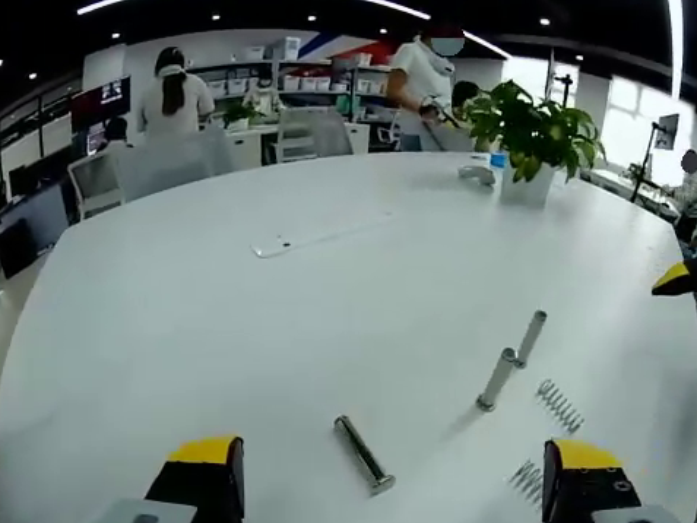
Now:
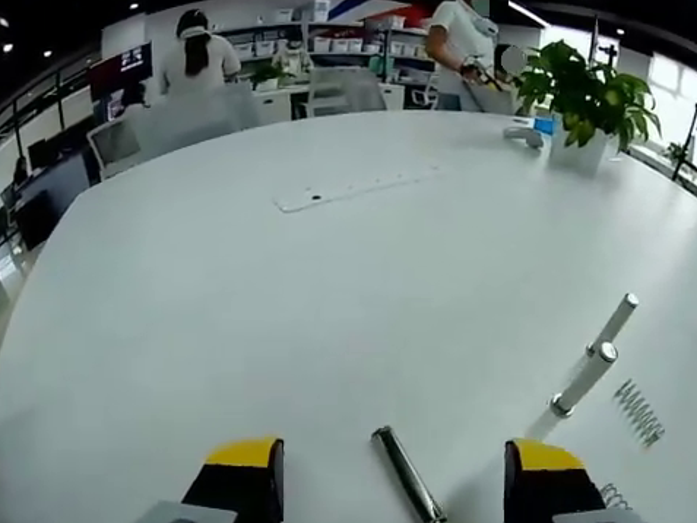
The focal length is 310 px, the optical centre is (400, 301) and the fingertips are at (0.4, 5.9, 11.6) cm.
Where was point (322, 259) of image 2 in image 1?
[293, 297]
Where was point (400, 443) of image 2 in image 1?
[355, 427]
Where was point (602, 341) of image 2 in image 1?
[520, 348]
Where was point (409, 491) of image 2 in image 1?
[366, 458]
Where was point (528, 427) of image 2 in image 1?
[458, 417]
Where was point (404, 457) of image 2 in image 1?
[358, 437]
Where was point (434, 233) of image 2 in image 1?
[389, 272]
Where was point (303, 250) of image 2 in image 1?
[277, 290]
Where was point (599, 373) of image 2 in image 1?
[507, 372]
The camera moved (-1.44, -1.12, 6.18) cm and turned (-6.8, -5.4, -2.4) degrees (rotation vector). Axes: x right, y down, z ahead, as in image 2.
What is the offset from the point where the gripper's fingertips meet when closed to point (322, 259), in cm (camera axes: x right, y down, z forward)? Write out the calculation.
Same point in image 1: (293, 297)
Lens distortion: small
Without the rotation = (293, 297) rotated by (6.8, 5.4, 2.4) degrees = (325, 257)
Shift in x = 325 − 322 = 3 px, too small to triangulate
Estimated depth ≈ 26.8 cm
Right of the camera ≈ -6.9 cm
Down from the camera ≈ -3.7 cm
Offset = (right, down, depth) − fingertips = (-6.9, -3.7, 26.8) − (0.4, 5.9, 11.6) = (-7.3, -9.6, 15.2) cm
Between the fingers? no
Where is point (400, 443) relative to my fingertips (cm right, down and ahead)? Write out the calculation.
Same point in image 1: (355, 427)
Lens distortion: small
Without the rotation = (355, 427) rotated by (6.8, 5.4, 2.4) degrees = (381, 384)
Shift in y = 384 − 443 = -59 px
Pixels from centre = 384 − 301 = 83 px
Depth = (focal length × move down − pixels from centre × move ahead) ÷ shift = (310 × (-1.12) − 83 × 6.18) ÷ (-59) = (-347.2 − 512.94) ÷ (-59) = -860.14 ÷ (-59) = 14.6 cm
Right of the camera ≈ 0.0 cm
Down from the camera ≈ 7.2 cm
Offset = (right, down, depth) − fingertips = (0.0, 7.2, 14.6) − (0.4, 5.9, 11.6) = (-0.4, 1.3, 3.0) cm
Between the fingers? no
